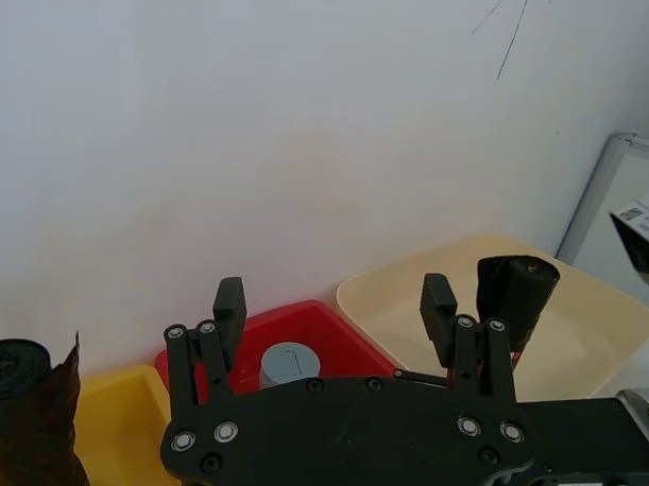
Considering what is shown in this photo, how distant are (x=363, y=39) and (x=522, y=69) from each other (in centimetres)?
26.8

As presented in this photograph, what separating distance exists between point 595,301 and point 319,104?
18.36 inches

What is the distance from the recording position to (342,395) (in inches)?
4.26

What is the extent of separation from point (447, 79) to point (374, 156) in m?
0.118

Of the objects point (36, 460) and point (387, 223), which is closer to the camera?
point (36, 460)

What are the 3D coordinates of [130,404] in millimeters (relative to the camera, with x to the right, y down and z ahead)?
(-162, 135, 343)

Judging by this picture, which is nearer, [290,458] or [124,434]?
[290,458]

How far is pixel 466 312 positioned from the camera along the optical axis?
57.9 centimetres

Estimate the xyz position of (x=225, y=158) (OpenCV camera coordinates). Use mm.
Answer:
(-79, -67, 334)

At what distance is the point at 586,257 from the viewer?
86.1 centimetres

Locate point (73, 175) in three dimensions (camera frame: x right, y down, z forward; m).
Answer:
(-0.165, -0.044, 0.274)

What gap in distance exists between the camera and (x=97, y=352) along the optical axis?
13.38 inches

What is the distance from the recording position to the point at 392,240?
0.519 metres

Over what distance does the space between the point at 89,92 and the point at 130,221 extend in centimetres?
9.2

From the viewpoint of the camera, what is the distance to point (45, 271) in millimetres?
288

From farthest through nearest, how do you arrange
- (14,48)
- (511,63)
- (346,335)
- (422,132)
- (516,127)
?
(516,127) → (511,63) → (422,132) → (346,335) → (14,48)

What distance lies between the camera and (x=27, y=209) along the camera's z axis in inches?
10.46

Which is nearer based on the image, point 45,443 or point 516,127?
point 45,443

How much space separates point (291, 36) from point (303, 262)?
0.214 m

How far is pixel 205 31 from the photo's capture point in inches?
11.18

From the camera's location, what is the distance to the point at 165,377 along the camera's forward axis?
34.5 centimetres

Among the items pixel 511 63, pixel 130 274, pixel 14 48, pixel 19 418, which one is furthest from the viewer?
pixel 511 63

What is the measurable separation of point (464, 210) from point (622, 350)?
26.6cm
